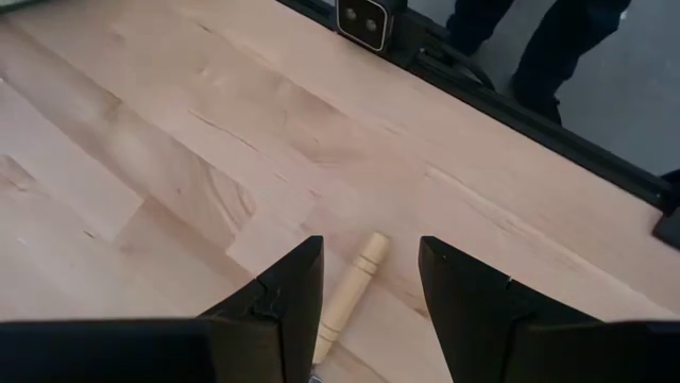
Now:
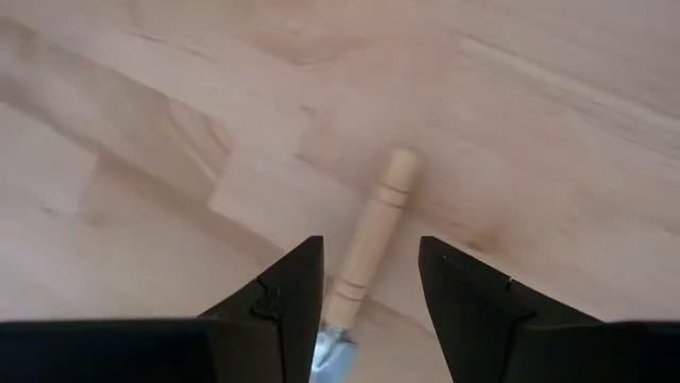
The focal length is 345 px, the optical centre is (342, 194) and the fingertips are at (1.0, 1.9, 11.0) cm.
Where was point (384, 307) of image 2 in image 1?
[349, 352]
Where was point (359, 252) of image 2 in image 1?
[337, 303]
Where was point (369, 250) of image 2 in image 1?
[344, 303]
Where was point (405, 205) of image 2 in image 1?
[374, 273]
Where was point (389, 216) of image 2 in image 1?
[362, 279]
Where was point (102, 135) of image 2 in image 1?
[152, 184]
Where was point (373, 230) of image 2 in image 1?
[349, 288]
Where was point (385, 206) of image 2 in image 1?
[360, 272]
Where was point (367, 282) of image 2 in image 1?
[339, 328]
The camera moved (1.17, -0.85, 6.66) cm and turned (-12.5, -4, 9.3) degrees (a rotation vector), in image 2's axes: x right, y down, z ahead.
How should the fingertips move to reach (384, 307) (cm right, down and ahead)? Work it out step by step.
In image 1: (349, 352)
Lens distortion: small
With the camera's turn undone = (349, 352) rotated by (12.5, 4, -9.3) degrees = (390, 264)
Shift in y = 264 - 307 = -43 px
Pixels from centre = 264 - 194 = 70 px
Depth = (focal length × move down - pixels from centre × move ahead) / shift = (345 × (-0.85) - 70 × 6.66) / (-43) = (-293.25 - 466.2) / (-43) = -759.45 / (-43) = 17.7 cm
Right of the camera = (x - centre x) × depth / focal length = (384 - 342) × 17.7 / 345 = 2.2 cm
Down from the camera = (y - centre y) × depth / focal length = (307 - 194) × 17.7 / 345 = 5.8 cm
Offset = (right, down, depth) - fingertips = (2.2, 5.8, 17.7) - (1.0, 1.9, 11.0) = (1.2, 3.9, 6.7) cm
Between the fingers? no
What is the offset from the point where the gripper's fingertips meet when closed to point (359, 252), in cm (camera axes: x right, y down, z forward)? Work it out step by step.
In image 1: (337, 303)
Lens distortion: small
With the camera's turn undone = (337, 303) rotated by (12.5, 4, -9.3) degrees = (372, 222)
Shift in y = 222 - 252 = -30 px
Pixels from centre = 222 - 194 = 28 px
Depth = (focal length × move down - pixels from centre × move ahead) / shift = (345 × (-0.85) - 28 × 6.66) / (-30) = (-293.25 - 186.48) / (-30) = -479.73 / (-30) = 16.0 cm
Right of the camera = (x - centre x) × depth / focal length = (359 - 342) × 16.0 / 345 = 0.8 cm
Down from the camera = (y - centre y) × depth / focal length = (252 - 194) × 16.0 / 345 = 2.7 cm
Offset = (right, down, depth) - fingertips = (0.8, 2.7, 16.0) - (1.0, 1.9, 11.0) = (-0.2, 0.8, 5.0) cm
Between the fingers? no
